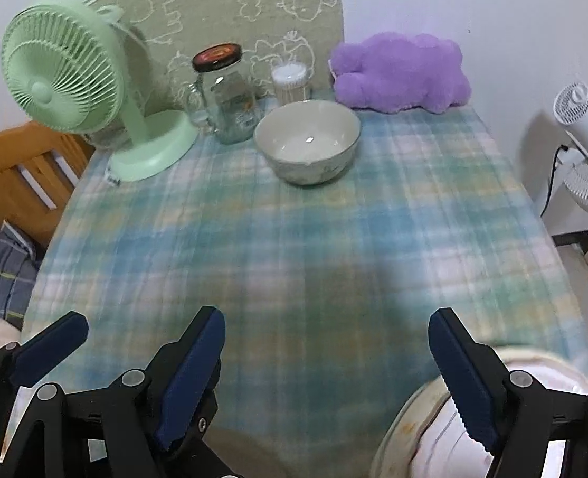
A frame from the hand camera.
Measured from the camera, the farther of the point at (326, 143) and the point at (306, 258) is the point at (326, 143).
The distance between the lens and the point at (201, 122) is eighteen inches.
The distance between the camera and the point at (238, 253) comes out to fourteen inches.
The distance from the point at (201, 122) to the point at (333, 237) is eleven inches.
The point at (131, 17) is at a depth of sixteen inches.
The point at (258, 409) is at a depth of ten inches.
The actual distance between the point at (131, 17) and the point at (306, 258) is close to nineteen inches.
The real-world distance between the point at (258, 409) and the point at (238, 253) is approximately seven inches.
